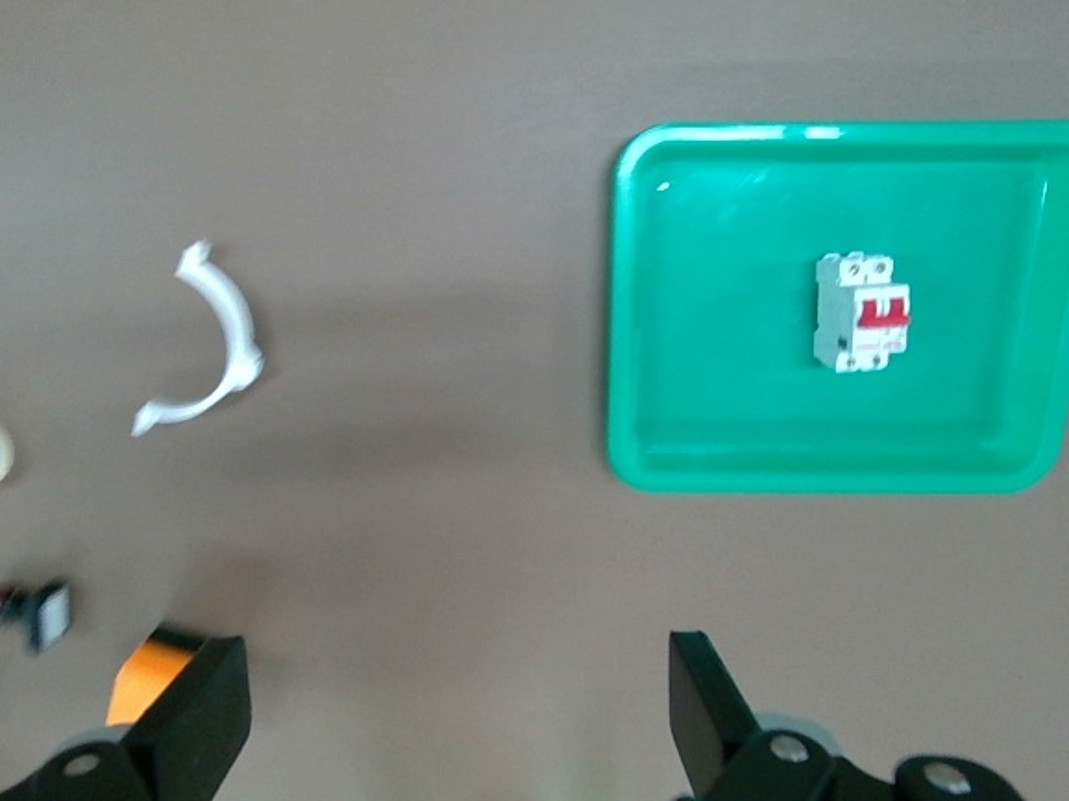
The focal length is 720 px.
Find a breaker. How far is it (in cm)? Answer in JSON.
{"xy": [864, 309], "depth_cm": 46.3}
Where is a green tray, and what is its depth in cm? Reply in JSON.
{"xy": [725, 402], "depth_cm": 55.2}
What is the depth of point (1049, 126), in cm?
47.5
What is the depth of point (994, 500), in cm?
56.3
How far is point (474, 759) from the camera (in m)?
0.637
